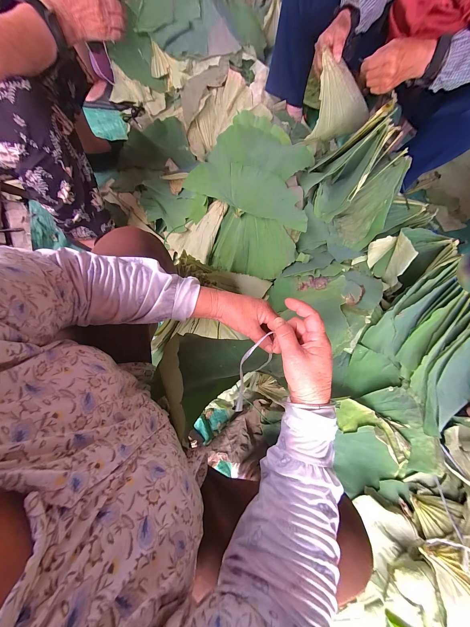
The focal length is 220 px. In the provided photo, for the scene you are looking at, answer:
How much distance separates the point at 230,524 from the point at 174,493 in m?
0.122

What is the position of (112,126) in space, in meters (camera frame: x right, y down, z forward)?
(-0.585, -0.894, 1.074)

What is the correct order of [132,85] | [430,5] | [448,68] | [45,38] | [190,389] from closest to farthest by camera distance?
[190,389], [45,38], [448,68], [430,5], [132,85]

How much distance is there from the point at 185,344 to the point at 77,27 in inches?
27.25

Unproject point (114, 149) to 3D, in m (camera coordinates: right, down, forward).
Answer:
(-0.538, -0.732, 1.001)

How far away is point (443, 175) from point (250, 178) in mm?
938

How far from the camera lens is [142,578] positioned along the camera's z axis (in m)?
0.159

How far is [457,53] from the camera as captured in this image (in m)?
0.488

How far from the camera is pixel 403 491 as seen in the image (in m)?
0.554

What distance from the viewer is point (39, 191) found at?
54.9 cm

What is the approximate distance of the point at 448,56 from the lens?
49.4cm

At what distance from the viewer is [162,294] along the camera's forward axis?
0.300 m

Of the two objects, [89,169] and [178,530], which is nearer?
[178,530]

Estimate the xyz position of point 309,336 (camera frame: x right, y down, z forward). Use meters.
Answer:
(0.089, 0.027, 0.268)

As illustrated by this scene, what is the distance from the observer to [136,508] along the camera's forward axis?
18.1cm

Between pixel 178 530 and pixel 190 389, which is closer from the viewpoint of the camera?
pixel 178 530

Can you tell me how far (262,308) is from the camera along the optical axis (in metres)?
0.323

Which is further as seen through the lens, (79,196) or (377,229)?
(377,229)

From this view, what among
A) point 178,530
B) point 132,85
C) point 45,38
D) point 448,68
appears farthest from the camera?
point 132,85

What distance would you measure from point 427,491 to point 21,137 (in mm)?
1196

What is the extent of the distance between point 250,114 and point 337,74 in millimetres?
289

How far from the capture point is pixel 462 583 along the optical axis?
18.14 inches

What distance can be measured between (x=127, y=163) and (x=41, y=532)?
1210 mm
